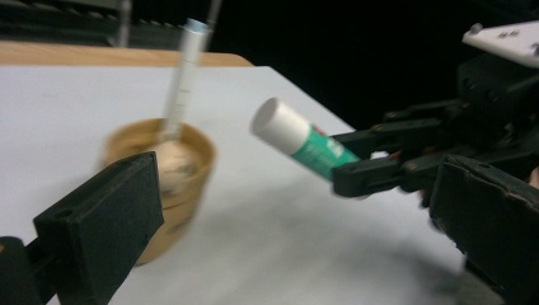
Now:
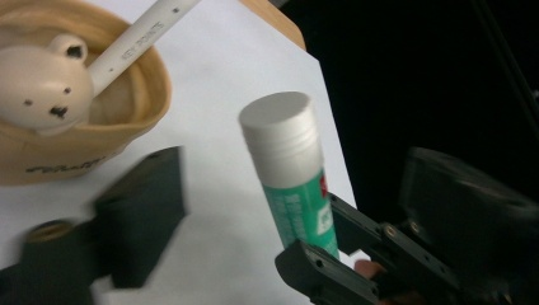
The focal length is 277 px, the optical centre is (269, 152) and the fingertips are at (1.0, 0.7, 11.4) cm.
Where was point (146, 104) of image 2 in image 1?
[199, 157]
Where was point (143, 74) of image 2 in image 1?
[185, 142]
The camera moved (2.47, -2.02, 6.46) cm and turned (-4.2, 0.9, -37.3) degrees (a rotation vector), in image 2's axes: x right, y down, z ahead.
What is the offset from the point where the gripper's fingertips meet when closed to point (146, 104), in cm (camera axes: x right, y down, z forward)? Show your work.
Match in image 1: (199, 157)
Lens distortion: small
Without the rotation = (199, 157) rotated by (4.2, -0.9, 37.3) degrees = (212, 93)
Disparity in x = 212 − 146 = 66 px
Pixels from centre = 212 − 269 = -57 px
Depth = (focal length × move right − pixels from centre × move ahead) ÷ disparity = (277 × 2.47 − (-57) × 6.46) ÷ 66 = (684.19 − (-368.22)) ÷ 66 = 1052.41 ÷ 66 = 15.9 cm
Right of the camera = (x − centre x) × depth ÷ focal length = (146 − 269) × 15.9 ÷ 277 = -7.1 cm
Down from the camera = (y − centre y) × depth ÷ focal length = (104 − 152) × 15.9 ÷ 277 = -2.8 cm
From the fingertips = (right, down, depth) − fingertips = (-7.1, -2.8, 15.9) − (1.0, 0.7, 11.4) = (-8.1, -3.5, 4.5) cm
Would the fingertips close on that exact spot? no
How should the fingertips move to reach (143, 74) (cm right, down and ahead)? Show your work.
Match in image 1: (185, 142)
Lens distortion: small
Without the rotation = (185, 142) rotated by (4.2, -0.9, 37.3) degrees = (210, 72)
Disparity in x = 210 − 143 = 67 px
Pixels from centre = 210 − 269 = -59 px
Depth = (focal length × move right − pixels from centre × move ahead) ÷ disparity = (277 × 2.47 − (-59) × 6.46) ÷ 67 = (684.19 − (-381.14)) ÷ 67 = 1065.33 ÷ 67 = 15.9 cm
Right of the camera = (x − centre x) × depth ÷ focal length = (143 − 269) × 15.9 ÷ 277 = -7.2 cm
Down from the camera = (y − centre y) × depth ÷ focal length = (74 − 152) × 15.9 ÷ 277 = -4.5 cm
From the fingertips = (right, down, depth) − fingertips = (-7.2, -4.5, 15.9) − (1.0, 0.7, 11.4) = (-8.2, -5.2, 4.5) cm
Would the fingertips close on that exact spot? no
